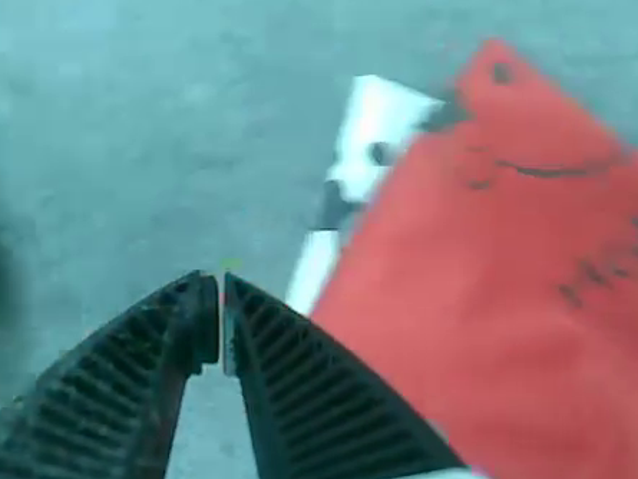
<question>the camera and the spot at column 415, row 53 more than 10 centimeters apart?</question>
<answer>Yep</answer>
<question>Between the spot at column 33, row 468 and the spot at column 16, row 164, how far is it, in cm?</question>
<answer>20.0</answer>
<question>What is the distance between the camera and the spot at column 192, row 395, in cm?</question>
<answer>28.0</answer>
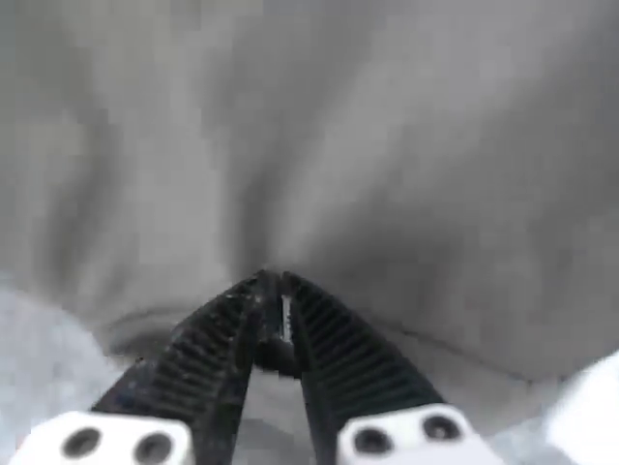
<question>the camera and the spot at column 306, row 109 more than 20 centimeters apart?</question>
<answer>Nope</answer>
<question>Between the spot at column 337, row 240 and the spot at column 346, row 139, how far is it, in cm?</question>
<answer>2.9</answer>
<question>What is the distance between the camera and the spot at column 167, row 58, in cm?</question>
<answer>10.9</answer>
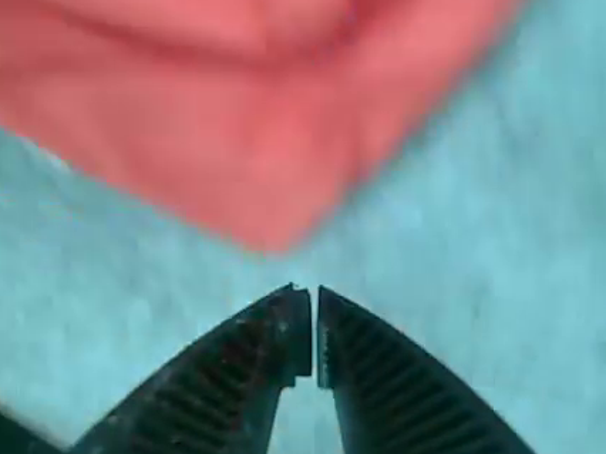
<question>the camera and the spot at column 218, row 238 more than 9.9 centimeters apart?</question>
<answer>Yep</answer>
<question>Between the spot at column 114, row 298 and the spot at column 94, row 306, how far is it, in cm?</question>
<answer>0.9</answer>
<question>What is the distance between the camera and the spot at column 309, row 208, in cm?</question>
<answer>20.5</answer>
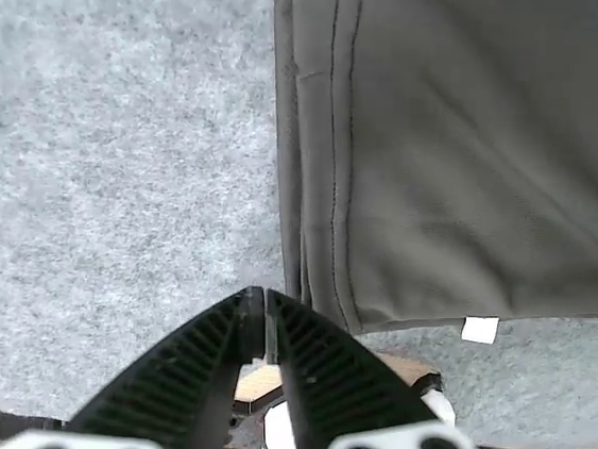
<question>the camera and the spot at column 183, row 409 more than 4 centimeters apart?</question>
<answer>Yep</answer>
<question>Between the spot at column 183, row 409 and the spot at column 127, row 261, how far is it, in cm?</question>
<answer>12.7</answer>
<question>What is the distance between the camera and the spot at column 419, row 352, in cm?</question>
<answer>25.0</answer>
